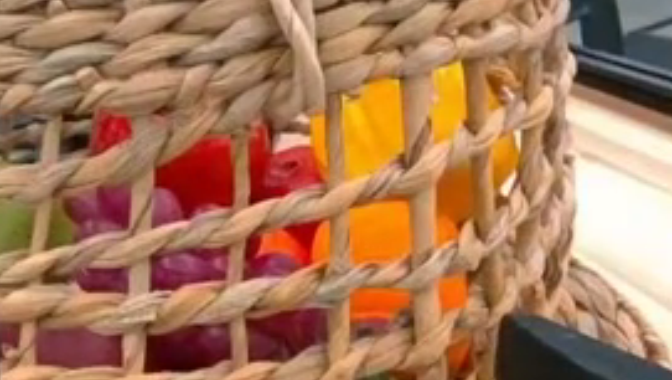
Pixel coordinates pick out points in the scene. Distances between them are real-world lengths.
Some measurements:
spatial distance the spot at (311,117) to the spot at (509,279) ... 0.07m
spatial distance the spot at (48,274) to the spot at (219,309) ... 0.04m
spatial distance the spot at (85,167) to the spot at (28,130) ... 0.02m
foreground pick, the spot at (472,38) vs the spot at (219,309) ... the spot at (219,309)
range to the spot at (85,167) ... 0.18m
